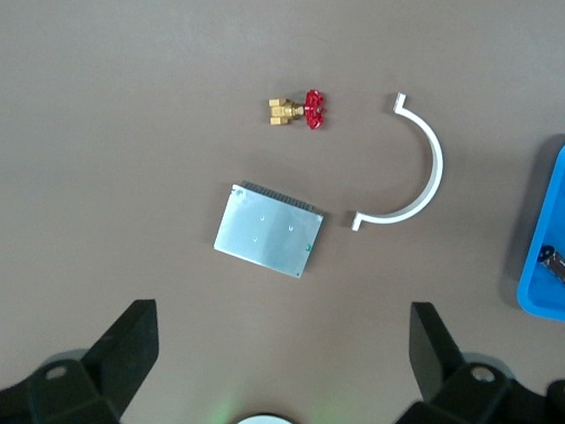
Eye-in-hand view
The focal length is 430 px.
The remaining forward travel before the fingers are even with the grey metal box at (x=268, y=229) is 42.3 cm.
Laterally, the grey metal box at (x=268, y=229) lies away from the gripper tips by 4.8 cm left.
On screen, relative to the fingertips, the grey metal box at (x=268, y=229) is higher.
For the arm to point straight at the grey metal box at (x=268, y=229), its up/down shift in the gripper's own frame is 6.7 cm down.
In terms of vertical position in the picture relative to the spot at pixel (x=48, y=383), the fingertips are further up.
